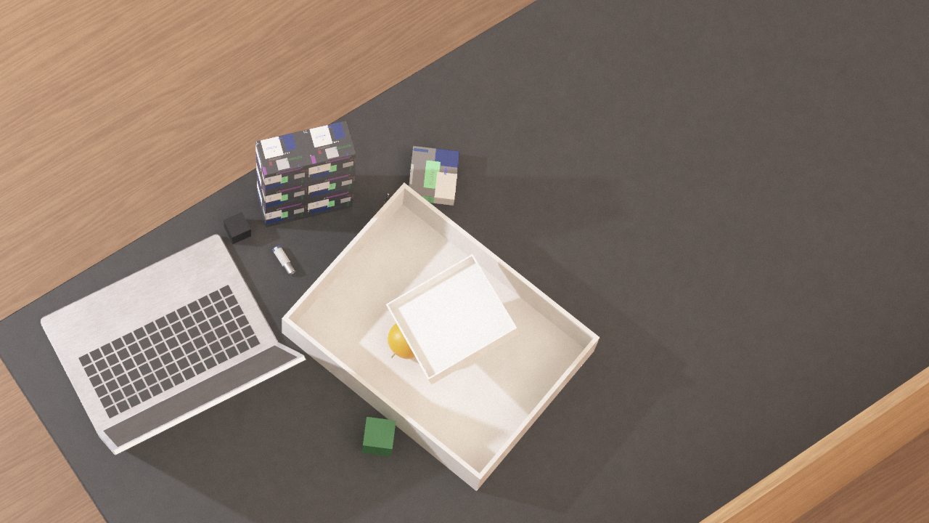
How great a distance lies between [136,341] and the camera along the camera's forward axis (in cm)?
362.6

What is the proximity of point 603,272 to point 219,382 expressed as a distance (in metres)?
0.657

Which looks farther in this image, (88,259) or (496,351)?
(88,259)

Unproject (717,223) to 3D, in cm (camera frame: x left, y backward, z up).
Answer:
(-41.6, -377.7, 6.3)

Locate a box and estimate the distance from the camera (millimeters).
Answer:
[434, 174], 3739 millimeters

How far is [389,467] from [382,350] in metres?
0.191

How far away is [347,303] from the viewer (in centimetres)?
368.2

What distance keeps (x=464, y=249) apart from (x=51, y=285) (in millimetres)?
1026

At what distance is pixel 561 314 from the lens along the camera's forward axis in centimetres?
363.4

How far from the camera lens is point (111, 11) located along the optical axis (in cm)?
456.2

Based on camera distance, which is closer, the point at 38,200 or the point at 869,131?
the point at 869,131

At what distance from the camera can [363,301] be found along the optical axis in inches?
145.09

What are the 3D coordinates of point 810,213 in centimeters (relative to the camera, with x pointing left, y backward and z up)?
(-57.1, -379.5, 7.9)

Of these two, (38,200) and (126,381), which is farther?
(38,200)

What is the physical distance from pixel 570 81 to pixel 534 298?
1.334ft

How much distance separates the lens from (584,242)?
374.9 cm

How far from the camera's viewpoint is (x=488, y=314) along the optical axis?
3580mm

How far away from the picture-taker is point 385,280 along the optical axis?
3.699m
